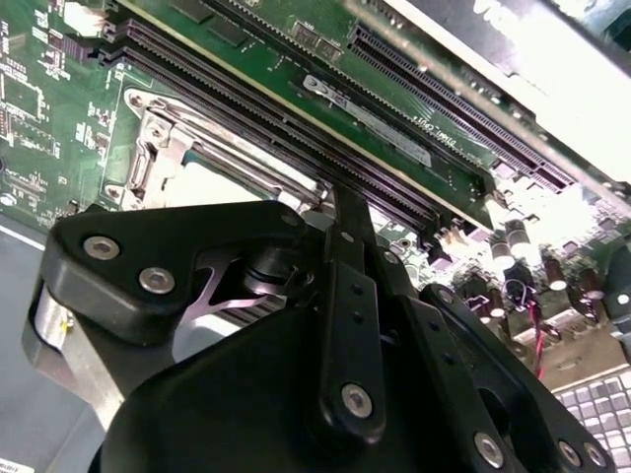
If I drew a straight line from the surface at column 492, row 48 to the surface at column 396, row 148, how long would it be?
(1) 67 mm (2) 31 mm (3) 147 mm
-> (1)
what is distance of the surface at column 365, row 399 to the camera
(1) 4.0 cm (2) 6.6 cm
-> (2)
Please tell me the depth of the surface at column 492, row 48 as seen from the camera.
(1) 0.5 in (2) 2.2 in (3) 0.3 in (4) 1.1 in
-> (2)
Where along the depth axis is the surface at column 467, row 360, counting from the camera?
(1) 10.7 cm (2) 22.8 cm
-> (1)
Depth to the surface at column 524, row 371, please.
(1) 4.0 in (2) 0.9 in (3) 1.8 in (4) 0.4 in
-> (1)
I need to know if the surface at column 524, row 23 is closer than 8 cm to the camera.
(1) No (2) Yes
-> (2)
